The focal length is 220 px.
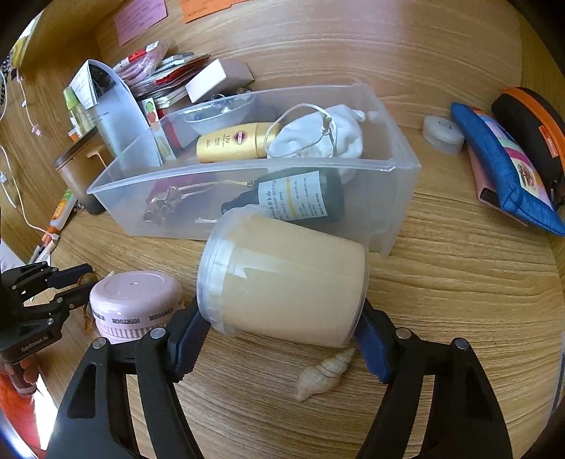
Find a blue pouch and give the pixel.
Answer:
(505, 166)

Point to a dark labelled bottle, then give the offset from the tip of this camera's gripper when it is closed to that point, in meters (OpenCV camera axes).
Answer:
(304, 200), offset (0.012, -0.055, -0.011)

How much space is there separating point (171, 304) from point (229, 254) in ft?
0.177

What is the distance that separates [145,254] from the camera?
7.09 inches

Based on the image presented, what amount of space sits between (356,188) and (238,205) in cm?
7.0

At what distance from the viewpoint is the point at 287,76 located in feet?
0.853

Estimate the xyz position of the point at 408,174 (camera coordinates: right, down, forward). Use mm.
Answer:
(59, -28, 85)

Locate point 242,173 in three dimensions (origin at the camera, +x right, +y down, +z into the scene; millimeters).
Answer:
(-19, -31, 108)

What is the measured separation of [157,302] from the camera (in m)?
0.095

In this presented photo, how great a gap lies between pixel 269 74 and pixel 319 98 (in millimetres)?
131

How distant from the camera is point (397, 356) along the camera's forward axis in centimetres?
6.2

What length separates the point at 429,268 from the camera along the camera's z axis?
0.421 feet

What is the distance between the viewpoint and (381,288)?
128 mm

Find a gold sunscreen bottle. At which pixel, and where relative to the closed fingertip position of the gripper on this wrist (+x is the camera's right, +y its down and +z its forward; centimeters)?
(233, 143), offset (-5.2, -13.8, 9.5)

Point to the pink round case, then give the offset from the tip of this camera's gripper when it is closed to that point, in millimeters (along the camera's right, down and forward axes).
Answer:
[136, 304], offset (-72, -2, -42)

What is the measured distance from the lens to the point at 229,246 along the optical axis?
0.083m

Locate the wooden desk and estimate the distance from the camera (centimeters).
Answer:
[459,282], 11.5 centimeters

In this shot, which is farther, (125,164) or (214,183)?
(125,164)

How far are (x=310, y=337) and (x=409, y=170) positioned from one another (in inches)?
3.34

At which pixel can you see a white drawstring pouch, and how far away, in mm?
(328, 136), 153 mm

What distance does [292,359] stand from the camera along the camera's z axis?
110mm

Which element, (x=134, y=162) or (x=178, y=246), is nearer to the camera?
(x=178, y=246)

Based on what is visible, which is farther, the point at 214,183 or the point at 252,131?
the point at 252,131
